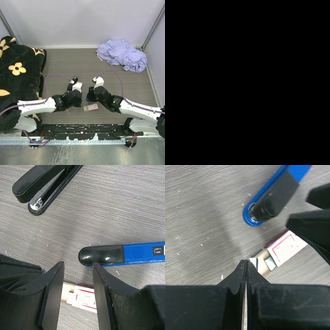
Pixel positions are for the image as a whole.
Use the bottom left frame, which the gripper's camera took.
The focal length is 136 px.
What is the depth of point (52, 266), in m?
0.264
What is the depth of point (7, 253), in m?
0.293
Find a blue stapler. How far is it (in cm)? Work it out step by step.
Position in the image: (133, 255)
Opposite edges: (129, 244), (131, 264)
Size in the image = sqrt((131 - 129)^2 + (264 - 244)^2) = 20 px
Physical size: about 2.8 cm
Distance from the camera = focal length * physical size / size in the image = 136 * 2.8 / 20 = 19.0 cm
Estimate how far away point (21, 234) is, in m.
0.288
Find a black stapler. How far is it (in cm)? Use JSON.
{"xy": [44, 185], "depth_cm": 23.6}
